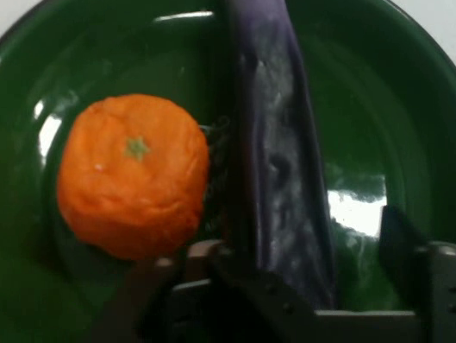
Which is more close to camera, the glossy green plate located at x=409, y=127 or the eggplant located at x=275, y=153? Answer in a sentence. That would be the eggplant.
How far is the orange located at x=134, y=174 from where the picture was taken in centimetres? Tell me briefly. About 18.2 cm.
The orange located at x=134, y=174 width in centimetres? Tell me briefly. Looks like 5.5 cm.
